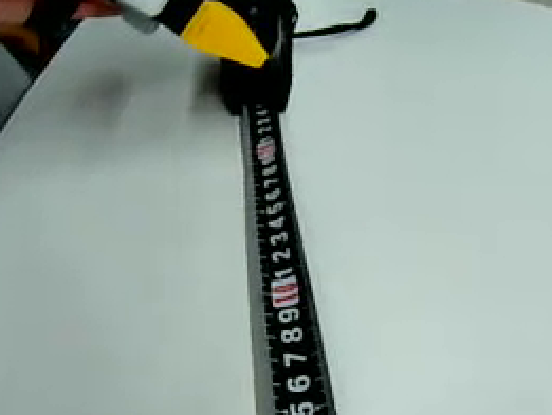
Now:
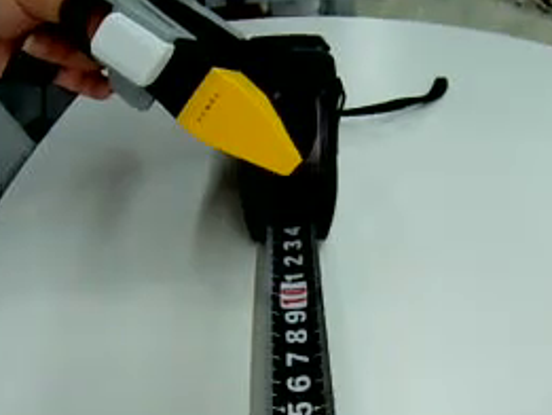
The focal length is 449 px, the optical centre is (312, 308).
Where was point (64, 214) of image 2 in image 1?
[73, 121]
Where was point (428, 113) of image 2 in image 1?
[366, 37]
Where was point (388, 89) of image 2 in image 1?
[328, 19]
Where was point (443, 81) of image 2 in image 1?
[373, 11]
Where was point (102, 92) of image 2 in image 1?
[113, 21]
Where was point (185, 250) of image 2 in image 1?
[181, 128]
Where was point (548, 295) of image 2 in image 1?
[468, 143]
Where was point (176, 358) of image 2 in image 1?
[185, 189]
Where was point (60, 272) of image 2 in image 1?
[77, 155]
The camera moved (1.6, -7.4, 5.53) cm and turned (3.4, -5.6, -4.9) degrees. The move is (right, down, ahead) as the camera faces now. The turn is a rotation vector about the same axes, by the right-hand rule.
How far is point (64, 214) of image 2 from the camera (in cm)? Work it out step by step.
In image 1: (73, 121)
Lens distortion: too large to triangulate
Depth ≈ 23.5 cm
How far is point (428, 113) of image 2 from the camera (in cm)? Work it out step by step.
In image 1: (366, 37)
Lens distortion: too large to triangulate
Depth ≈ 30.4 cm
